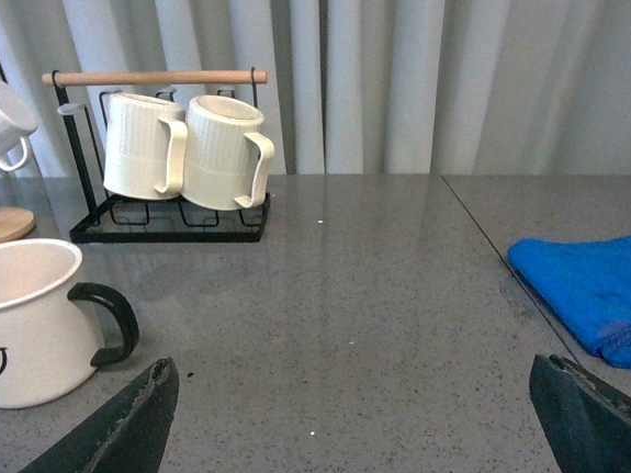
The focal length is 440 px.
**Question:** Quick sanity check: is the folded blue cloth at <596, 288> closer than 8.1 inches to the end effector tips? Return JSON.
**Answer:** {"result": false}

